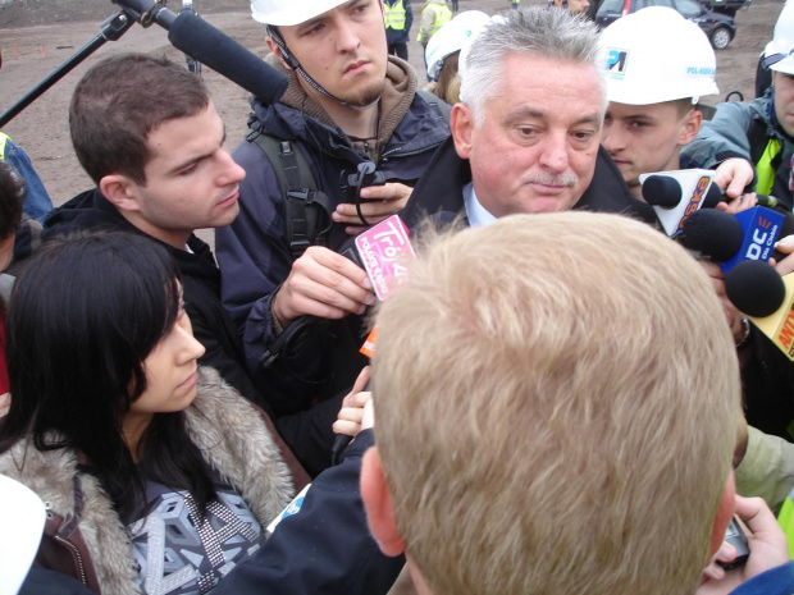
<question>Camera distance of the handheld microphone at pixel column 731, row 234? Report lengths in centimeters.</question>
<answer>~129 centimeters</answer>
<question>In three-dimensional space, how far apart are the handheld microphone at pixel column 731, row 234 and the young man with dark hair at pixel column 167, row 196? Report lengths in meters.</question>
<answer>~0.86 meters</answer>
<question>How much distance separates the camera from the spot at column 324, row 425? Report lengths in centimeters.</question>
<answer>~146 centimeters</answer>
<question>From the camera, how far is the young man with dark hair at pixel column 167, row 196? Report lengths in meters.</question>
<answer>~1.52 meters</answer>
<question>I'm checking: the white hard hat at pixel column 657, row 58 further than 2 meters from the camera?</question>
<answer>No</answer>
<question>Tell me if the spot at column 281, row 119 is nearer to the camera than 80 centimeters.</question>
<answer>No</answer>
